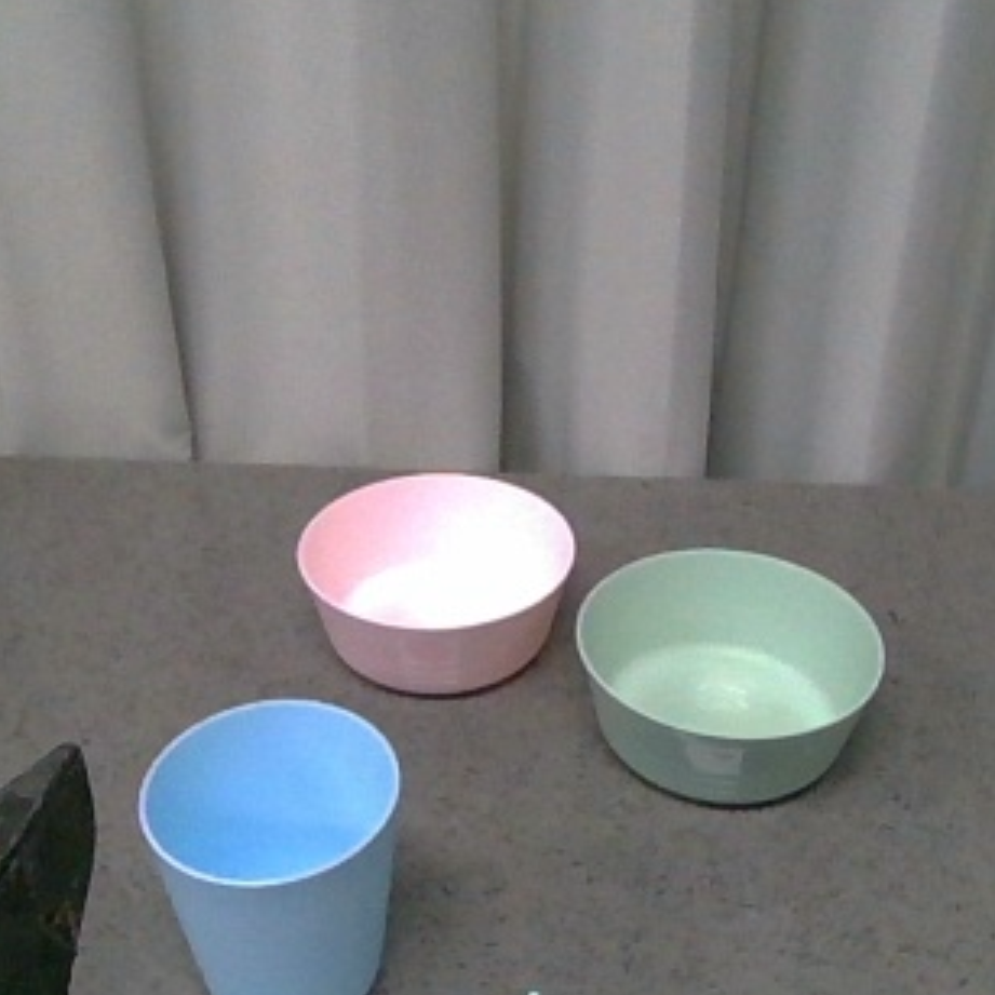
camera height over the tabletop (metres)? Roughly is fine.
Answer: 0.35
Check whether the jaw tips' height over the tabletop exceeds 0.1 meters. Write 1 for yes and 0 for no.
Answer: 1.
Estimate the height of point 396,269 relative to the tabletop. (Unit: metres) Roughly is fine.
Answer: 0.12
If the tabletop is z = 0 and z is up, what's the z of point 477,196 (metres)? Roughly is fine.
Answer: 0.16
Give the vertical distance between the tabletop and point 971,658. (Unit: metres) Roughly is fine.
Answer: 0.00
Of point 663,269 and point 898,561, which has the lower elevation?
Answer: point 898,561
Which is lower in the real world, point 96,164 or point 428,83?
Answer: point 96,164
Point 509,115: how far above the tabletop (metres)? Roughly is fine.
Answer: 0.19
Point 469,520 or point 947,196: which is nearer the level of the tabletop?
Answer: point 469,520
